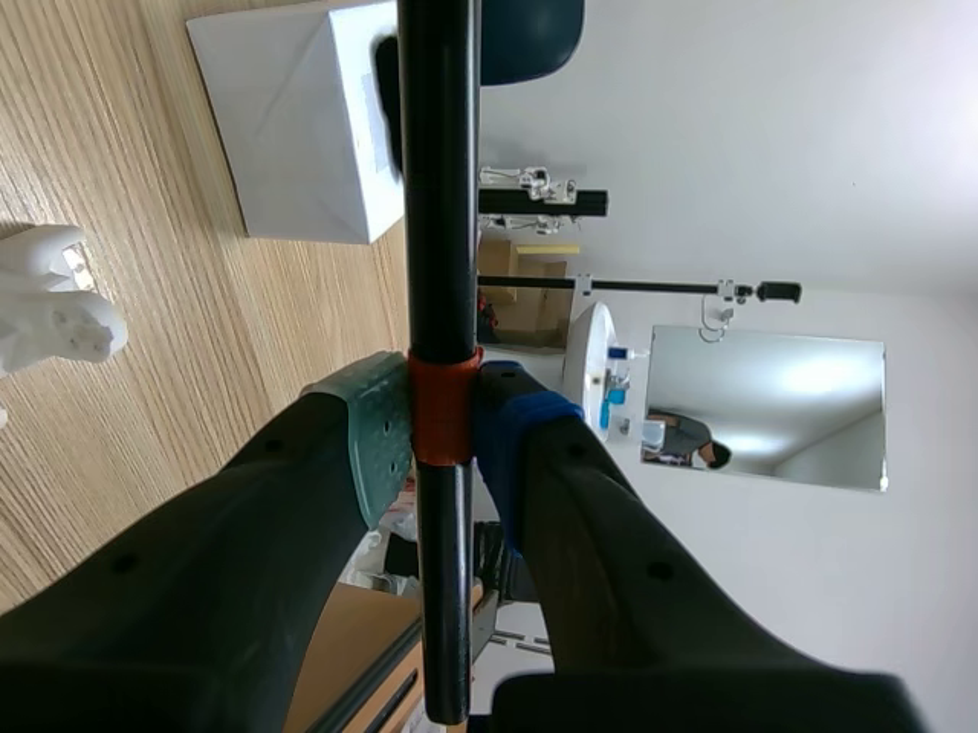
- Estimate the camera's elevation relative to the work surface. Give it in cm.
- 23.4 cm
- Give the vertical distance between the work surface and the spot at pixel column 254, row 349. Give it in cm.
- 0.0 cm
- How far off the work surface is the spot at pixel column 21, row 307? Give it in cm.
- 1.9 cm
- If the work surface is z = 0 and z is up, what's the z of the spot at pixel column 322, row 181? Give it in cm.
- 6.0 cm
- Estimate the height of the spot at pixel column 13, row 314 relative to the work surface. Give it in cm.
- 1.7 cm
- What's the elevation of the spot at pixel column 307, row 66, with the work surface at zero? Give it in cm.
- 6.6 cm
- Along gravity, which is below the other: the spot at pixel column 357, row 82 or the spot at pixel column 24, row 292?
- the spot at pixel column 24, row 292
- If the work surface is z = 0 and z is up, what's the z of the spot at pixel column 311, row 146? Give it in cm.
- 5.8 cm
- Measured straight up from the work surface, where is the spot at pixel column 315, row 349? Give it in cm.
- 0.0 cm
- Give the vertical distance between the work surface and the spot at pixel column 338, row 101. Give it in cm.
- 7.7 cm
